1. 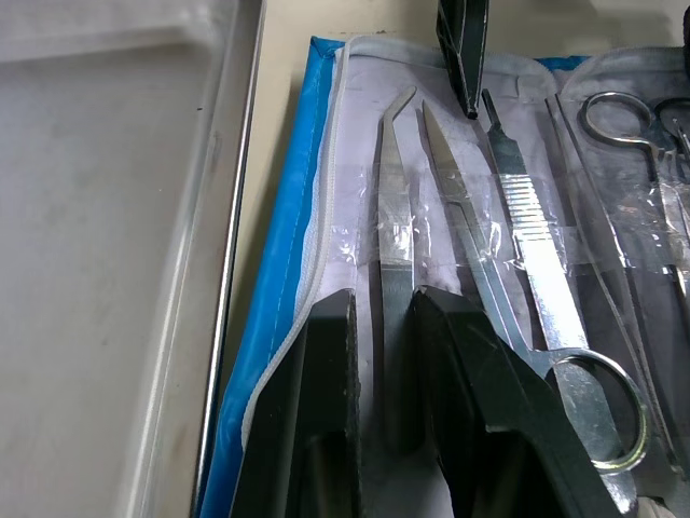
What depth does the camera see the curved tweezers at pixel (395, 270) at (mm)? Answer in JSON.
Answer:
{"estimate_mm": 106}
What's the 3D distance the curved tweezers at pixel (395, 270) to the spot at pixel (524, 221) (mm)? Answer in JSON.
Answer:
{"estimate_mm": 40}
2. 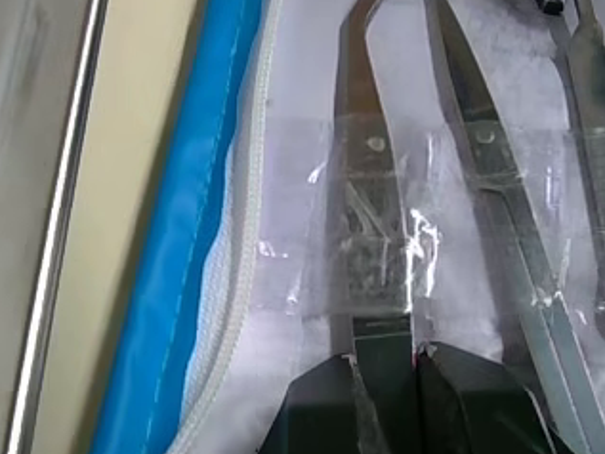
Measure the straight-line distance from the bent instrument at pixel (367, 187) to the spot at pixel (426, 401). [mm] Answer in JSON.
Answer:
{"estimate_mm": 37}
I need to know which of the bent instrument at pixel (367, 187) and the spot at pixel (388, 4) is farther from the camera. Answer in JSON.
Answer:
{"estimate": "spot at pixel (388, 4)"}
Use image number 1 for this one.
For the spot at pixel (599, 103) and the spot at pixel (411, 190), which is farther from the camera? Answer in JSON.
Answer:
{"estimate": "spot at pixel (599, 103)"}
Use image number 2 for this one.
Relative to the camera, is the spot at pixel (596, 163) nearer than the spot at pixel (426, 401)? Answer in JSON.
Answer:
{"estimate": false}
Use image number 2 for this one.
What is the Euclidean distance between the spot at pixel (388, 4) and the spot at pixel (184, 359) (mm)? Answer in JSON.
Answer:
{"estimate_mm": 74}
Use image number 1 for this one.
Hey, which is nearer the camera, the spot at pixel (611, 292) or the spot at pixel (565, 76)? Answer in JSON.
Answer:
{"estimate": "spot at pixel (611, 292)"}
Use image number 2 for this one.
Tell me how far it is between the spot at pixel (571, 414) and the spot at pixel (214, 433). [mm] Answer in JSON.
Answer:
{"estimate_mm": 46}
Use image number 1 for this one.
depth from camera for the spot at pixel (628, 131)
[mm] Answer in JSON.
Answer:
{"estimate_mm": 132}
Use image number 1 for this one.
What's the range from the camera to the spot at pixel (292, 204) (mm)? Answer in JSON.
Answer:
{"estimate_mm": 113}
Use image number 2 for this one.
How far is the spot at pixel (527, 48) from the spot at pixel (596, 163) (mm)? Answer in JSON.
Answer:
{"estimate_mm": 25}
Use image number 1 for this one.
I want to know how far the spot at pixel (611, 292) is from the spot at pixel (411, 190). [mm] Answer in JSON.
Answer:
{"estimate_mm": 56}
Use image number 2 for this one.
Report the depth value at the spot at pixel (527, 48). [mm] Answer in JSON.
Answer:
{"estimate_mm": 128}
